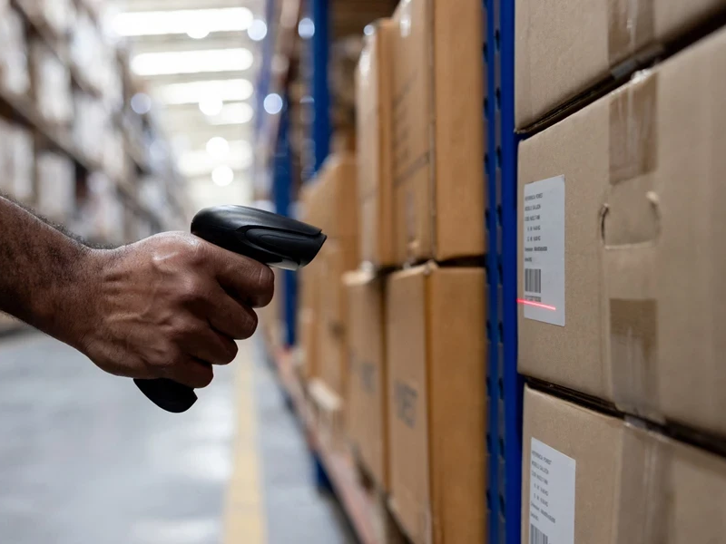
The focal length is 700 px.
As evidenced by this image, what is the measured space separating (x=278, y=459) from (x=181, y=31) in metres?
12.2

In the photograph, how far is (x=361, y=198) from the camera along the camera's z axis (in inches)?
70.3

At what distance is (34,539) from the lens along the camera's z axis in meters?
2.18

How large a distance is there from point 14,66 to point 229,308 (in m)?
5.66

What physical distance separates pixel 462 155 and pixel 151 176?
1391 centimetres

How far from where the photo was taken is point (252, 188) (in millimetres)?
12938

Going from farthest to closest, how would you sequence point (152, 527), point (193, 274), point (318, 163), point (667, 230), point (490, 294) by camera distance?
point (318, 163), point (152, 527), point (490, 294), point (193, 274), point (667, 230)

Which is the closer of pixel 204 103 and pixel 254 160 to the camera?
pixel 254 160

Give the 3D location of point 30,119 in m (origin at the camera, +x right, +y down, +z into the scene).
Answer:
(-3.06, -1.41, 6.35)

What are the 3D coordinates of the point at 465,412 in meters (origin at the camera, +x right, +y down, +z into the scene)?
(0.16, 0.23, 1.12)

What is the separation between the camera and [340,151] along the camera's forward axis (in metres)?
3.05

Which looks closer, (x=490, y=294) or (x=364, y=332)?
(x=490, y=294)

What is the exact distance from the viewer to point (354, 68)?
14.1 ft

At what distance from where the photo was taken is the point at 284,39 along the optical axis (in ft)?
13.1

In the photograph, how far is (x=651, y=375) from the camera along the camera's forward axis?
1.93 feet

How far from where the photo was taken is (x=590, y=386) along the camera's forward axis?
0.72 metres

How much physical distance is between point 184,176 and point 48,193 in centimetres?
1884

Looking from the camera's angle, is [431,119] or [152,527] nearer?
[431,119]

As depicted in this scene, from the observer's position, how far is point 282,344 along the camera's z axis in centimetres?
556

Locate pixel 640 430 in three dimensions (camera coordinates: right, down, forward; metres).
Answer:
(0.25, 0.14, 0.63)

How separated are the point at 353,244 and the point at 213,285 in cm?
152

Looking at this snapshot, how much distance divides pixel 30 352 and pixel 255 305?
579 cm

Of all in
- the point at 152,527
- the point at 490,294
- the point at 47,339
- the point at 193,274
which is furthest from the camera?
the point at 47,339
